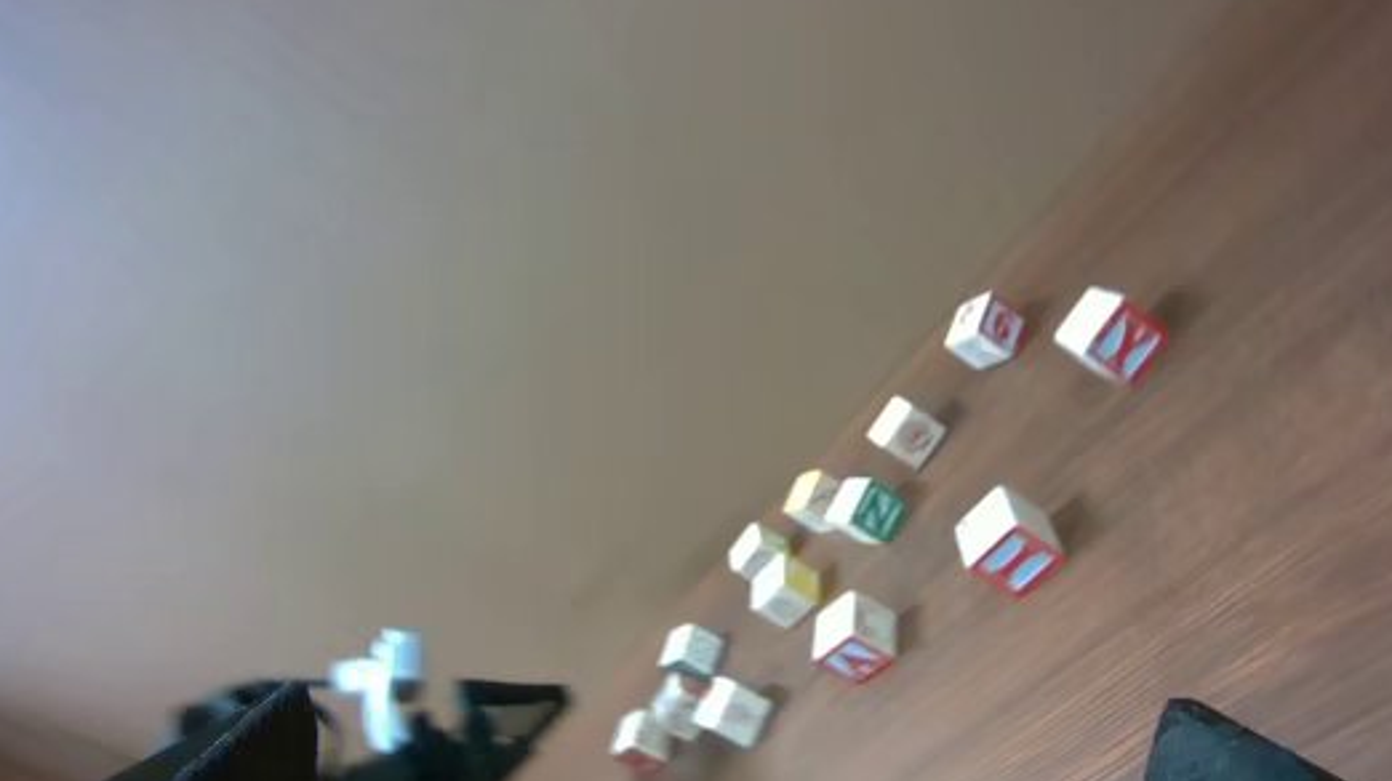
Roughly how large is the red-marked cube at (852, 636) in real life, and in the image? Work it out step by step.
Actual size ≈ 4.4 cm
Opposite edges: (816, 618), (895, 657)
Size in the image = √((895 - 816)² + (657 - 618)²) = 88 px
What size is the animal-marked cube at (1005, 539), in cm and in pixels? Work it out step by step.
Actual size ≈ 4.0 cm
Opposite edges: (974, 508), (1043, 578)
Size in the image = √((1043 - 974)² + (578 - 508)²) = 98 px
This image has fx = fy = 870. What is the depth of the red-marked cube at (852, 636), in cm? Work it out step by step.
Distance = focal length × actual size / size in the image = 870 × 4.4 / 88 = 43.5 cm
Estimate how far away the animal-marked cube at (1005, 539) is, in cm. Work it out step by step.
Distance = focal length × actual size / size in the image = 870 × 4.0 / 98 = 35.5 cm
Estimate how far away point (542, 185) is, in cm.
57.7
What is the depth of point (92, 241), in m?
0.621
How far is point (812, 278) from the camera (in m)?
0.599
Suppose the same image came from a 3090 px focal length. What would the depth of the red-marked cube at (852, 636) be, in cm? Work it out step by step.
Distance = focal length × actual size / size in the image = 3090 × 4.4 / 88 = 154.5 cm
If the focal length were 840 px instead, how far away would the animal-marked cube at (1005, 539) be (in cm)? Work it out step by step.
Distance = focal length × actual size / size in the image = 840 × 4.0 / 98 = 34.3 cm
